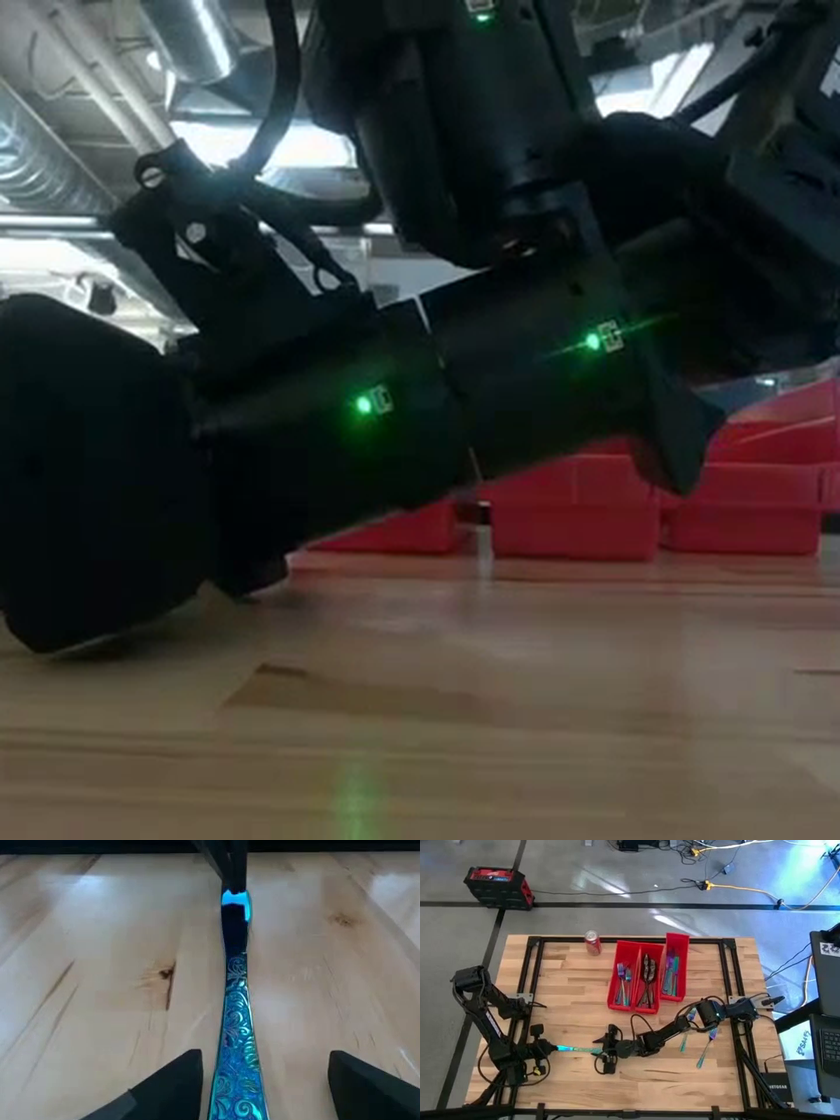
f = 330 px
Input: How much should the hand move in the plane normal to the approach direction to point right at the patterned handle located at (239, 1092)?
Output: Left by 0.4 inches; down by 0.2 inches
